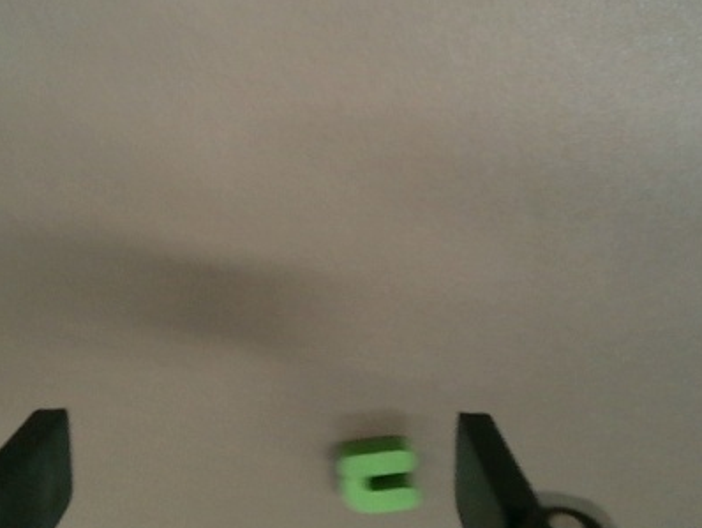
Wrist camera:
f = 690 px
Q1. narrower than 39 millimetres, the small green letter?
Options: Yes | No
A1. Yes

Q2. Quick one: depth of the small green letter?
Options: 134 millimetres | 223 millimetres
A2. 223 millimetres

